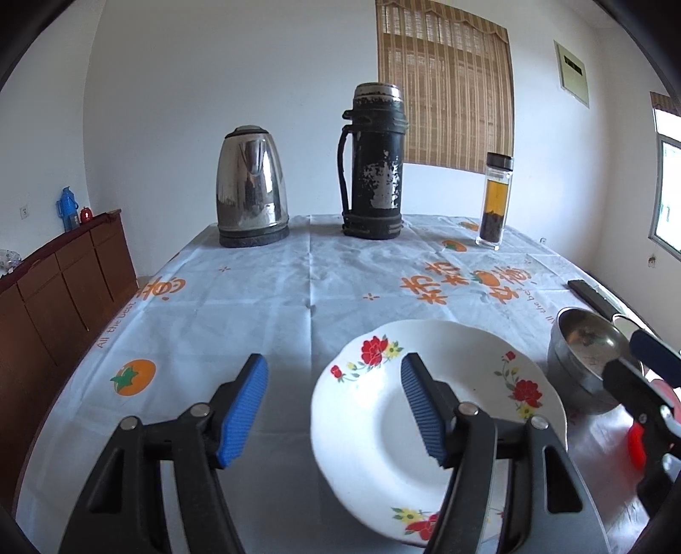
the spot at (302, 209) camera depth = 1.73 metres
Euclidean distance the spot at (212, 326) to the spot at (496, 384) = 0.29 metres
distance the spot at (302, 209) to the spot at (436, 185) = 1.00 metres
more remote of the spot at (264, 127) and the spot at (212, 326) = The spot at (264, 127)
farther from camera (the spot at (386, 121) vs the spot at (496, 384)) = The spot at (386, 121)
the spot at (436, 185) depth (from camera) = 1.71 metres
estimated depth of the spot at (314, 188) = 1.66 metres
